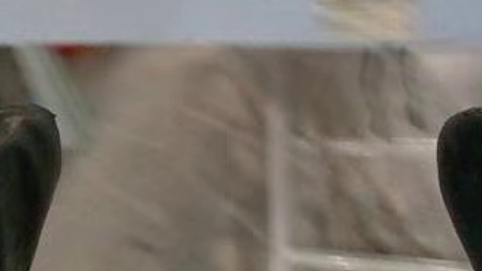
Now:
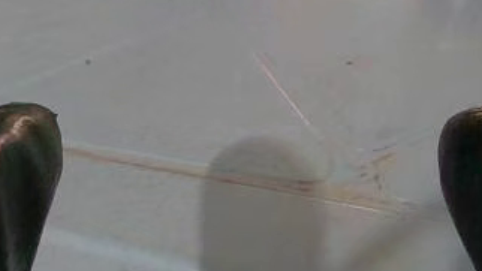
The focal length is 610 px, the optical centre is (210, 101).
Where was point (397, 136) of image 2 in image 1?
out of view
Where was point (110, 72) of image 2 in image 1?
out of view
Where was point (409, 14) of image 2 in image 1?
out of view
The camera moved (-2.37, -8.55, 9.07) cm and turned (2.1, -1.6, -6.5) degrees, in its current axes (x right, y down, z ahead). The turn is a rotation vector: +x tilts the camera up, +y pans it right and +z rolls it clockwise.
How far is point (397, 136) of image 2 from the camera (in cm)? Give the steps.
Same point in image 1: out of view, so can't triangulate
Depth ≈ 16.9 cm
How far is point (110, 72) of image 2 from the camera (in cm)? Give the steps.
Same point in image 1: out of view, so can't triangulate
Depth ≈ 22.5 cm
